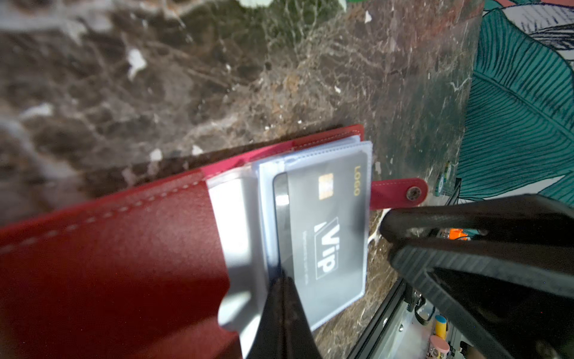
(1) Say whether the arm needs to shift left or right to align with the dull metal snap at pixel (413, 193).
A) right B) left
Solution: A)
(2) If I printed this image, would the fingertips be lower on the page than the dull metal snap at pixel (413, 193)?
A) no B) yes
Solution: B)
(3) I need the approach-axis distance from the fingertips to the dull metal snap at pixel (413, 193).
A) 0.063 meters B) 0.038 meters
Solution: A)
